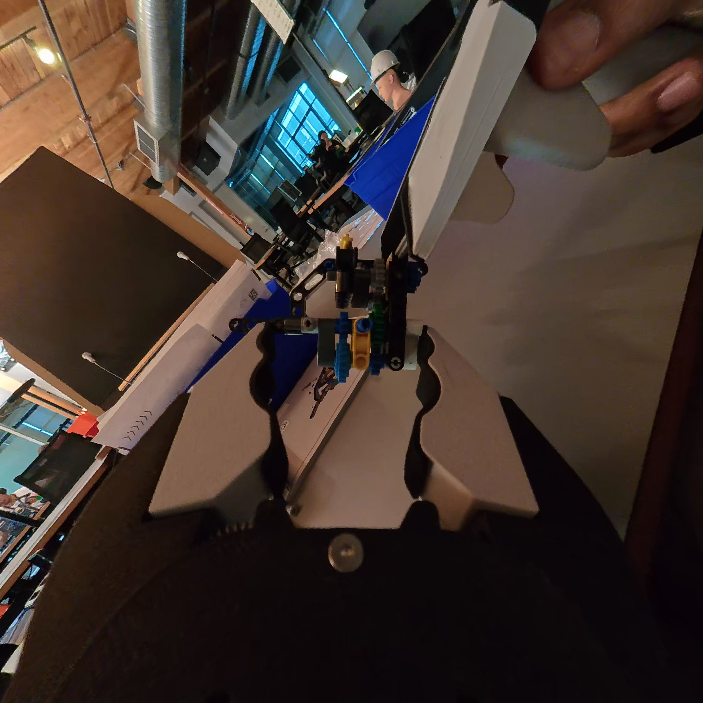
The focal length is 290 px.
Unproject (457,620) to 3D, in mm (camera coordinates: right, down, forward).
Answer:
(15, 39, 43)

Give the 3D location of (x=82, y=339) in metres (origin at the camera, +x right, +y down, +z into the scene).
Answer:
(-0.416, -0.018, 0.456)

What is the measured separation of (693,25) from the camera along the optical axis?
0.337 feet

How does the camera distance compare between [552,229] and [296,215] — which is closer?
[552,229]

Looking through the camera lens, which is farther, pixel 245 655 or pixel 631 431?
pixel 631 431

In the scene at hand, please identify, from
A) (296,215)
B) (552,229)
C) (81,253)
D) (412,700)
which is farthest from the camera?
(296,215)

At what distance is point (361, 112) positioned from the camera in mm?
3137

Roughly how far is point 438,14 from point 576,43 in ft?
8.724

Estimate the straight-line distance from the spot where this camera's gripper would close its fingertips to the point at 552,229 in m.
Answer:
0.178

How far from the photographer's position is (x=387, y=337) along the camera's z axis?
135mm

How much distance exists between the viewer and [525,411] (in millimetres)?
149

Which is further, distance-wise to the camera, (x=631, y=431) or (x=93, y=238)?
(x=93, y=238)

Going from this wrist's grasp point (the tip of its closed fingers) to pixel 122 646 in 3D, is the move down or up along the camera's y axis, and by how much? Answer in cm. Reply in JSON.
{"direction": "down", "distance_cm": 5.5}

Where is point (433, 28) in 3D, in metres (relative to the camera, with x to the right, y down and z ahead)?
(0.502, -1.983, 1.810)

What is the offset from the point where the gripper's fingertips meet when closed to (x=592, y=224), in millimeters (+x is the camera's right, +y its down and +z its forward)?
(157, -68, 40)

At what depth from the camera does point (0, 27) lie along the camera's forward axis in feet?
7.178

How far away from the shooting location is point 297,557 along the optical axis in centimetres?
4.9

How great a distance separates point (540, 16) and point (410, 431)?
0.603 feet

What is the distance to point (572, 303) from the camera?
0.550 ft

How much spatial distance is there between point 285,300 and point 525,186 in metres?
0.279

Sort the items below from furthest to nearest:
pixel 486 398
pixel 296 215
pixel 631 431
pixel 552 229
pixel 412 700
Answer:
pixel 296 215
pixel 552 229
pixel 631 431
pixel 486 398
pixel 412 700

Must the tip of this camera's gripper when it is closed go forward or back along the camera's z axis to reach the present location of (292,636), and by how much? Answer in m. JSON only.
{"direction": "back", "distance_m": 0.111}

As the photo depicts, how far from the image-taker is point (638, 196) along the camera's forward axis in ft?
0.593

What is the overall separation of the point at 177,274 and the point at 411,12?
624.9cm

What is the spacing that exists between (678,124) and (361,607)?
209mm

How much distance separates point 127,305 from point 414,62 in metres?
2.317

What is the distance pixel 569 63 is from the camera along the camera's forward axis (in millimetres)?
87
